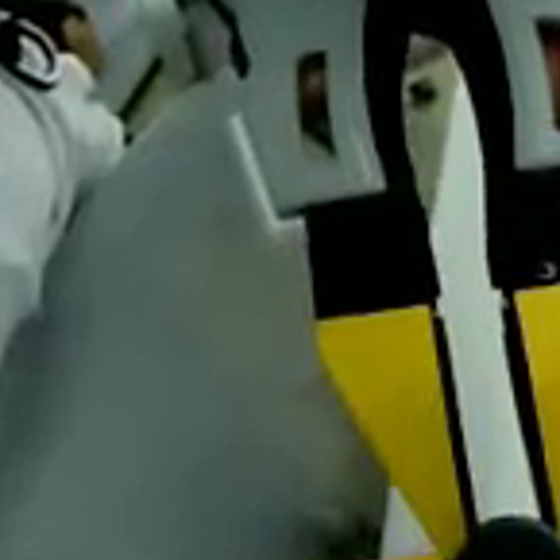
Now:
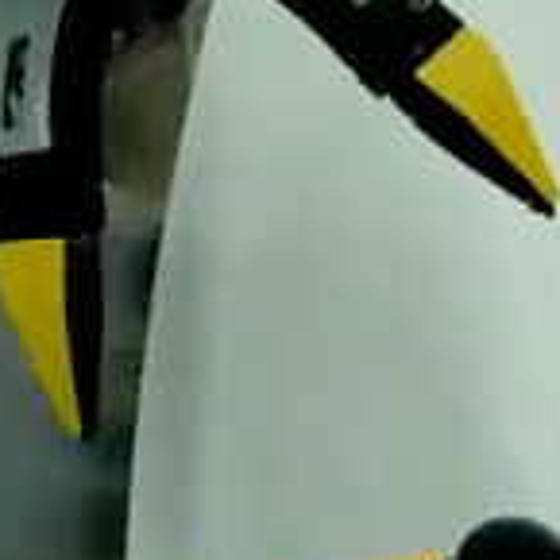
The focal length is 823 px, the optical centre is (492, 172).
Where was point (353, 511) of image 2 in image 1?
out of view
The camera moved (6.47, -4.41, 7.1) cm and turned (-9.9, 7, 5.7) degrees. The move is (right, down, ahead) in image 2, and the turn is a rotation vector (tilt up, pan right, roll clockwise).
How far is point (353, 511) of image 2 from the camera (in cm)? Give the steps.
Match in image 1: out of view, so can't triangulate
Estimated depth ≈ 28.8 cm
